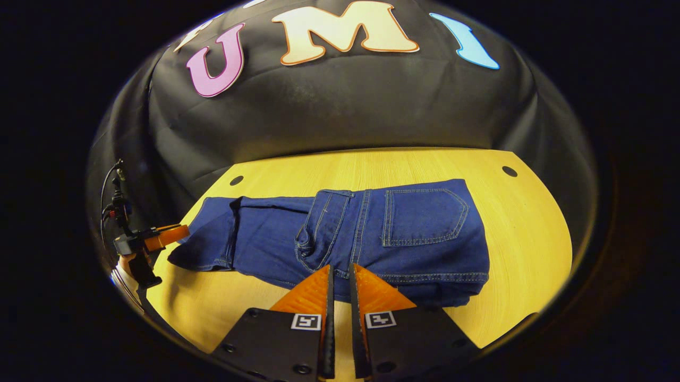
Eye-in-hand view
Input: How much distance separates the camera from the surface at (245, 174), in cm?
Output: That's 51.0 cm.
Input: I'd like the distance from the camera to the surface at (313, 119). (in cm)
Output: It's about 43.2 cm away.
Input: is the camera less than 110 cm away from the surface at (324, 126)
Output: Yep
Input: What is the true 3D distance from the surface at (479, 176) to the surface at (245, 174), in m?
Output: The distance is about 0.713 m.
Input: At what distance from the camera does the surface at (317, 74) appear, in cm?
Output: Depth: 32.5 cm.
